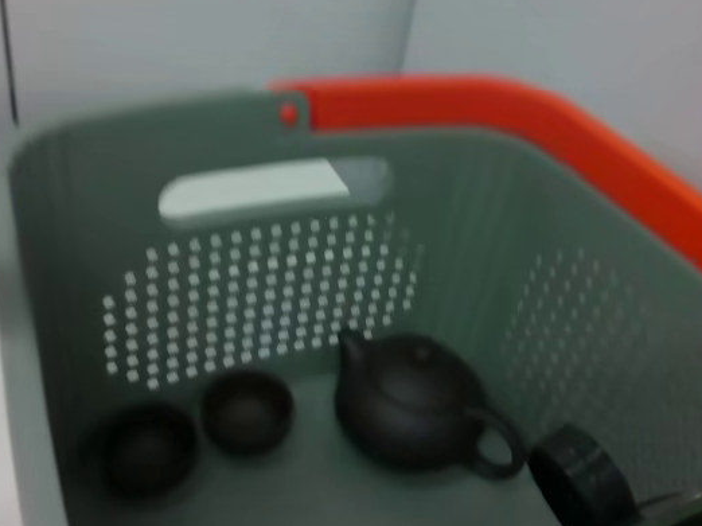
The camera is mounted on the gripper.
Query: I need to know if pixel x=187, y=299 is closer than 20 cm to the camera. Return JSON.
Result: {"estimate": false}
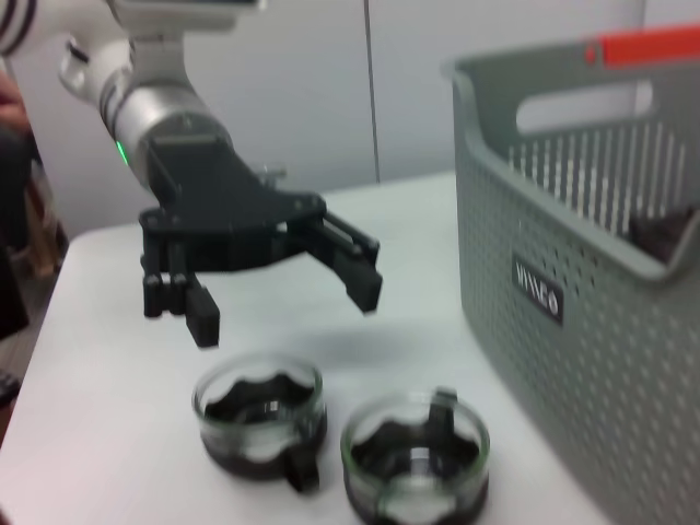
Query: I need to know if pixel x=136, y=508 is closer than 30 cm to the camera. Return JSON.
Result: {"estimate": false}
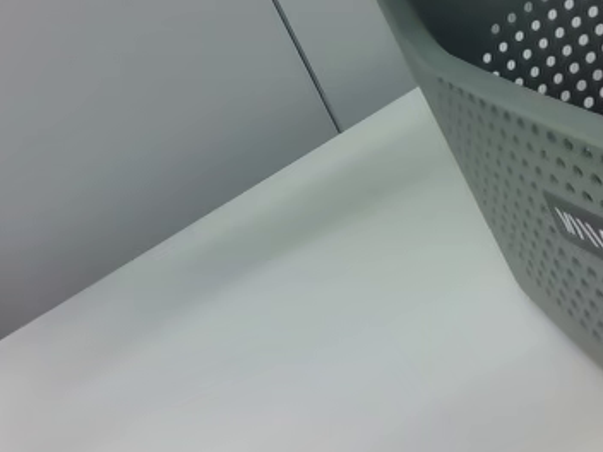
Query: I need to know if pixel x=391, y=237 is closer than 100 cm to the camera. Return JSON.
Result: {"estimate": true}
